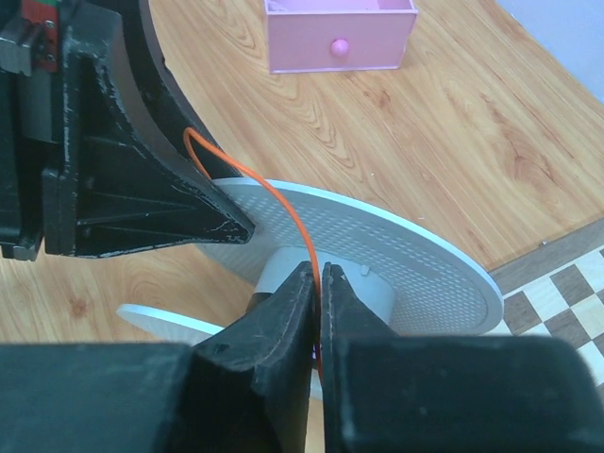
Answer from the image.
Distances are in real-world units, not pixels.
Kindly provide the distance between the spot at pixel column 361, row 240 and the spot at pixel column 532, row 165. About 33.0 centimetres apart.
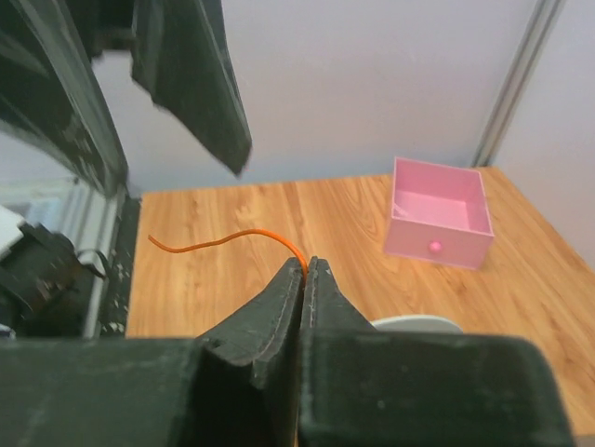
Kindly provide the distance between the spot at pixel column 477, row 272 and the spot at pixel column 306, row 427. About 64.1 centimetres apart.
